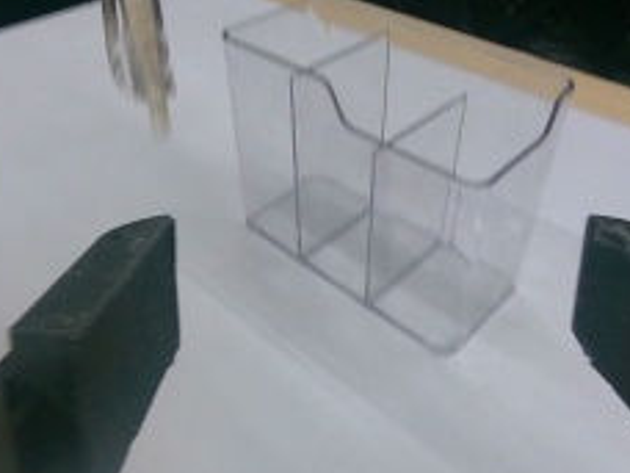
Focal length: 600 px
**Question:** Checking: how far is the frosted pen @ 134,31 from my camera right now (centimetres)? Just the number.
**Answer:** 15.6

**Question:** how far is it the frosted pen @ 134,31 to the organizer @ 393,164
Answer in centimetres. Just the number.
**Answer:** 9.3

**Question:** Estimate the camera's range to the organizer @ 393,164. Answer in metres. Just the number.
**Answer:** 0.205

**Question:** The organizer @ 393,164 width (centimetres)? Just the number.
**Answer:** 13.0

